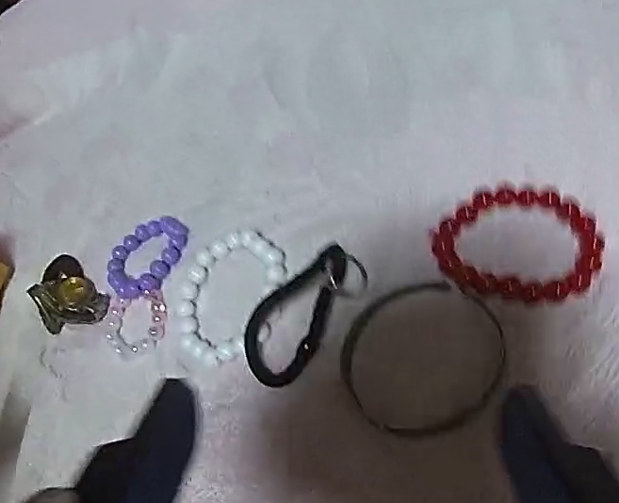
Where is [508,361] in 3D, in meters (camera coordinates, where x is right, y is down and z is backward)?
(0.070, 0.039, -0.195)

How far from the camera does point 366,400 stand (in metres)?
0.21

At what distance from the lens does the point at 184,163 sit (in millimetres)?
370

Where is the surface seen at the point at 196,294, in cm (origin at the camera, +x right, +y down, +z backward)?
(-5.7, 2.2, -28.6)

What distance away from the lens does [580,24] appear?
26.5 cm

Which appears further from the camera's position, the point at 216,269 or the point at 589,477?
the point at 216,269

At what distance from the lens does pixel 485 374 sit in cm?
19.5

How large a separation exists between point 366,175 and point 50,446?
22.5 centimetres

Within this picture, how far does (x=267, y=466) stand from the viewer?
0.22 metres

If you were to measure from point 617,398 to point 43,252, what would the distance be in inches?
15.39

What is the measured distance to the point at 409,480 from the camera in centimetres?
18.6

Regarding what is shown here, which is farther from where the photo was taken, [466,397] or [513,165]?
[513,165]

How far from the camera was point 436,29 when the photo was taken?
1.042ft

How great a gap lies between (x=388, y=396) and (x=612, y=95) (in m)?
0.17

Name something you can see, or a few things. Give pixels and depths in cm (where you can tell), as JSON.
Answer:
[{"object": "metal bangle", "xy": [421, 360]}, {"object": "white bead bracelet", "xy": [230, 294]}, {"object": "red bead bracelet", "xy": [515, 255]}, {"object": "purple bead bracelet", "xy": [143, 252]}, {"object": "dark watch", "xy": [64, 303], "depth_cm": 34.1}, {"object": "clear pink bracelet", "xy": [136, 327]}]

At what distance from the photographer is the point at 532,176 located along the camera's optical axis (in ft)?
0.76

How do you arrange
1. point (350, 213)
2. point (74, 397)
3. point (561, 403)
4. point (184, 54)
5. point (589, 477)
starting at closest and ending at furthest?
point (589, 477) < point (561, 403) < point (350, 213) < point (74, 397) < point (184, 54)

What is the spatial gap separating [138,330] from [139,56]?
1.117ft
